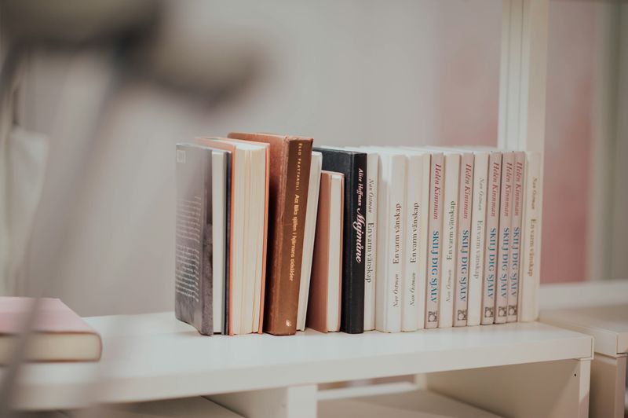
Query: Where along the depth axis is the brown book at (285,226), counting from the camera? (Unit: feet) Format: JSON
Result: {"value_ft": 4}
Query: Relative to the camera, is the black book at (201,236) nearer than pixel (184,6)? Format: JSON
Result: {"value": false}
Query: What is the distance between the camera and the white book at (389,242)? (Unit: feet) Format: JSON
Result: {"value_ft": 5}
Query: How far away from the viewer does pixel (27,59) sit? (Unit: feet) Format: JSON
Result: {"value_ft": 2}
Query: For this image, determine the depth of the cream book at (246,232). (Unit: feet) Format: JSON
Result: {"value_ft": 4}
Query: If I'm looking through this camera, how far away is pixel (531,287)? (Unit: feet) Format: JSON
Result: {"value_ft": 5}
